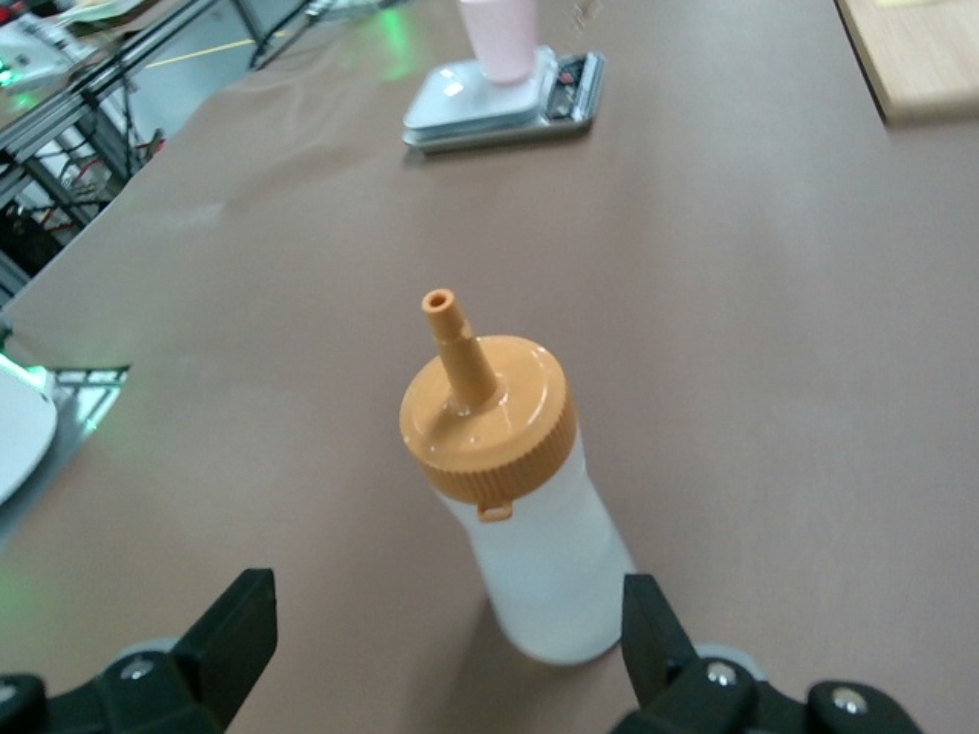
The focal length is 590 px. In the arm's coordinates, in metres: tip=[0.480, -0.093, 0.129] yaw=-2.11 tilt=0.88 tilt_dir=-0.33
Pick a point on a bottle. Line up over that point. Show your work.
Bottle: pixel (528, 511)
Where the gripper would land: (546, 704)
Gap right in the picture: about 0.020 m (as if seen from straight overhead; perspective puts the point's pixel left of the landing spot)
Gap up in the picture: about 0.023 m
Picture right, in the arm's axes = (cos(yaw), sin(yaw)) = (cos(-2.11), sin(-2.11)) = (-0.513, -0.858)
Picture up, in the arm's axes = (-sin(yaw), cos(yaw)) = (0.858, -0.513)
Move = gap right * picture right + gap up * picture up = 0.020 * (-0.513, -0.858) + 0.023 * (0.858, -0.513) = (0.009, -0.029) m
Goal = tip + move = (0.480, -0.093) + (0.009, -0.029) = (0.489, -0.122) m
Distance to move = sqrt(0.009^2 + (-0.029)^2) = 0.030 m
Already lined up (within 0.02 m)? 0.030 >= 0.02, so no
